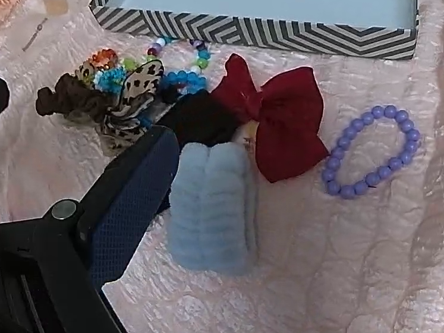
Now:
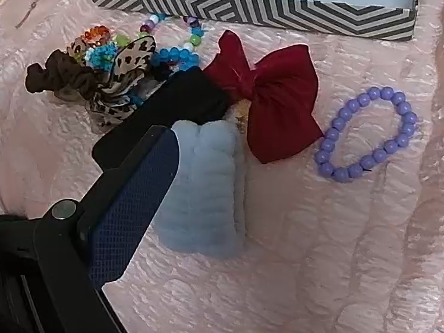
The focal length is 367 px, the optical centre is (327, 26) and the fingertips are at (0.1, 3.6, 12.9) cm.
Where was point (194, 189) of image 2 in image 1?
[203, 208]
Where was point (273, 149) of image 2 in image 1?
[280, 168]
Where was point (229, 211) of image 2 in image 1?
[240, 230]
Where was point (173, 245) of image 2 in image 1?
[186, 263]
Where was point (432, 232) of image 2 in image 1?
[436, 245]
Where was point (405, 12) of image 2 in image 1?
[406, 32]
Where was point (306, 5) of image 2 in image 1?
[310, 27]
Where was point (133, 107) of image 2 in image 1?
[143, 130]
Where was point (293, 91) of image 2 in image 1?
[298, 111]
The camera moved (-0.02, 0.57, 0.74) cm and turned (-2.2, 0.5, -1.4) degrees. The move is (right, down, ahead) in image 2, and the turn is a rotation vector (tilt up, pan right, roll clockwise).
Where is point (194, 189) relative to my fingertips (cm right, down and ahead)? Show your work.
Match in image 1: (203, 208)
Lens distortion: too large to triangulate
Depth ≈ 17.7 cm
Right of the camera ≈ -7.3 cm
Down from the camera ≈ 8.9 cm
Offset = (right, down, depth) − fingertips = (-7.3, 8.9, 17.7) − (0.1, 3.6, 12.9) = (-7.4, 5.3, 4.8) cm
Between the fingers? no
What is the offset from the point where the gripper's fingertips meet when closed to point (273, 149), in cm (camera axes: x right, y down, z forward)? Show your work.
Match in image 1: (280, 168)
Lens distortion: small
With the camera's turn undone = (280, 168) rotated by (2.2, -0.5, 1.4) degrees = (274, 151)
Disparity in y = 151 − 149 = 2 px, too small to triangulate
Depth ≈ 22.3 cm
Right of the camera ≈ -3.5 cm
Down from the camera ≈ 7.8 cm
Offset = (right, down, depth) − fingertips = (-3.5, 7.8, 22.3) − (0.1, 3.6, 12.9) = (-3.6, 4.2, 9.4) cm
Between the fingers? no
